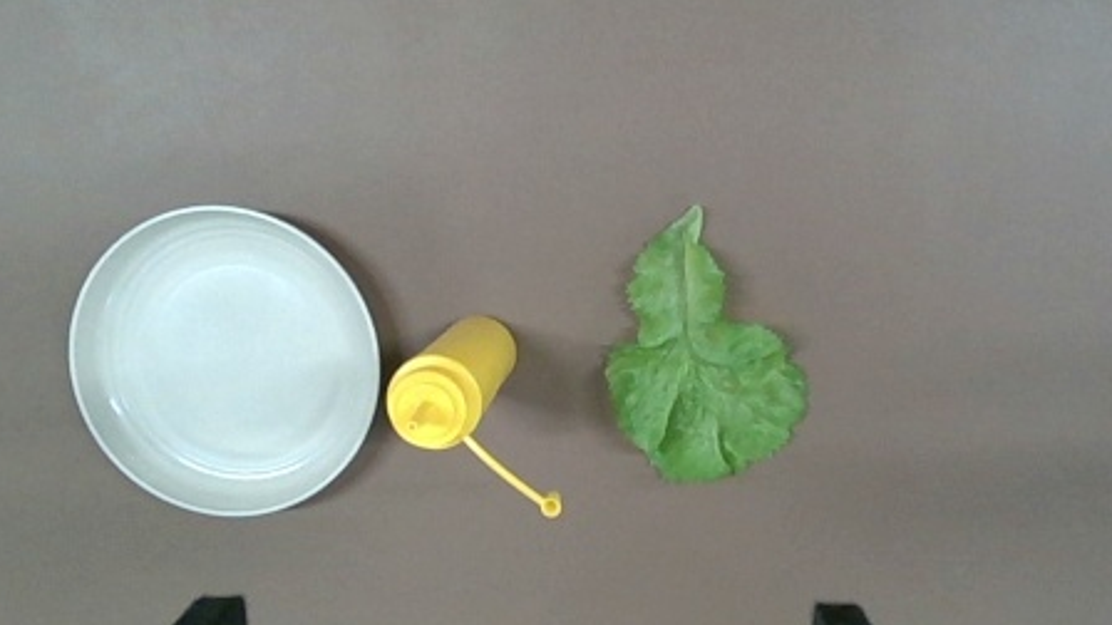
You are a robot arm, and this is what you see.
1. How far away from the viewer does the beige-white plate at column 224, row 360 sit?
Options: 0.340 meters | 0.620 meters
0.620 meters
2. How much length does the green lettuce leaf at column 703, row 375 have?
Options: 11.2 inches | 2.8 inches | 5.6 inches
5.6 inches
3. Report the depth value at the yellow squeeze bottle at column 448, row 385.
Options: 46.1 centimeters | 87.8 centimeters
46.1 centimeters
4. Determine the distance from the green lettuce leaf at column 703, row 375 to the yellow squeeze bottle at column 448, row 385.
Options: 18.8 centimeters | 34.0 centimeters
18.8 centimeters
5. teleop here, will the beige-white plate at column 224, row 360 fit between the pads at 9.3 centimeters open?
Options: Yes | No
No
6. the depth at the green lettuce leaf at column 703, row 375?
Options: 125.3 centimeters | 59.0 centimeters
59.0 centimeters
